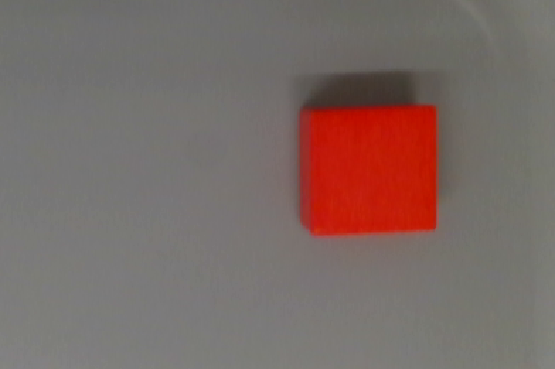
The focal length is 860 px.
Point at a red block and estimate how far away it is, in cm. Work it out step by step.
Position in the image: (367, 159)
Edges: (300, 172), (437, 168)
Size in pixels = √((437 - 300)² + (172 - 168)²) = 137 px
Actual size ≈ 4.7 cm
Distance = focal length × actual size / size in pixels = 860 × 4.7 / 137 = 29.5 cm
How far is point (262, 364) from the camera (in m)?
0.32
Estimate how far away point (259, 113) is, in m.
0.31
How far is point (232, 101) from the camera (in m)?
0.31
